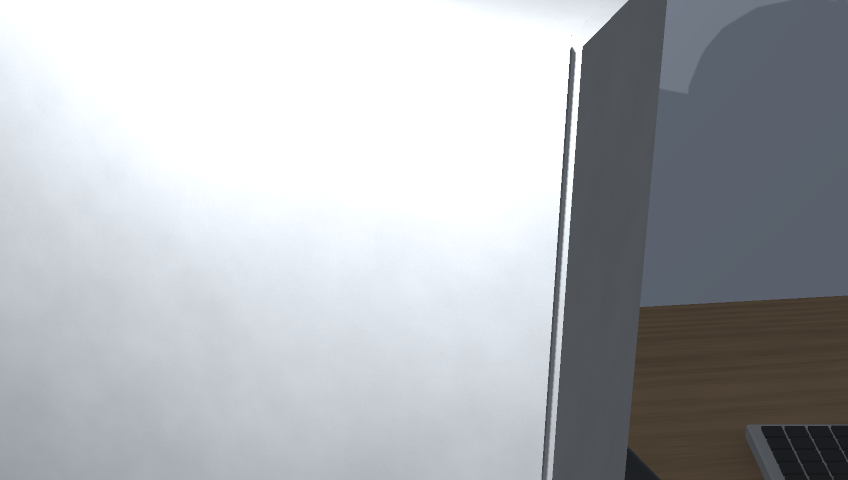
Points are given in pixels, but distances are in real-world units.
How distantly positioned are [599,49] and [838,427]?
27.93 inches

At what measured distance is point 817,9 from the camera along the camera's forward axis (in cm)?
177.5

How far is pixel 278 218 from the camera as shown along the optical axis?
0.844 metres

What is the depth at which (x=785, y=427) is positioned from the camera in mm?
1410

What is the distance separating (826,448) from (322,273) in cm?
66.4

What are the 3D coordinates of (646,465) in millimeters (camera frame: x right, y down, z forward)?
(169, 171, 1336)

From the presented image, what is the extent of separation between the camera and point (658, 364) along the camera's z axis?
5.056ft

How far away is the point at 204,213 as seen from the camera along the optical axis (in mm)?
857

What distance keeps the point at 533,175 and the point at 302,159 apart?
11.3cm

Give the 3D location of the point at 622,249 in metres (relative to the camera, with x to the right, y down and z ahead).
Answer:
(0.103, 0.005, 0.917)

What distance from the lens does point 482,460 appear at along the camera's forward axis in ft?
2.802

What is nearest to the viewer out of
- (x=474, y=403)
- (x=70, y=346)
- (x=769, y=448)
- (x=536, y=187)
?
(x=536, y=187)

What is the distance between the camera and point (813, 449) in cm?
138.2

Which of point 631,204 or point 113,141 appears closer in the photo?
point 113,141

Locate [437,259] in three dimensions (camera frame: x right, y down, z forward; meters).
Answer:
(0.006, 0.009, 0.822)

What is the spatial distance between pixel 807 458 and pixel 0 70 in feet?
2.471

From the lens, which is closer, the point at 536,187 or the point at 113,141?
the point at 536,187

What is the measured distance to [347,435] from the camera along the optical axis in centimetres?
87.6

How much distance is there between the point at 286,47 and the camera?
80.8 cm

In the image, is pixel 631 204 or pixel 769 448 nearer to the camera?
pixel 631 204

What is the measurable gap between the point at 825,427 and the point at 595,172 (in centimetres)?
65.8

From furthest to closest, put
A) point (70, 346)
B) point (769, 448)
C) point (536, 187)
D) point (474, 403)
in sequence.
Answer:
point (769, 448) > point (70, 346) > point (474, 403) > point (536, 187)

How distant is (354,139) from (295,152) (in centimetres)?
3.2
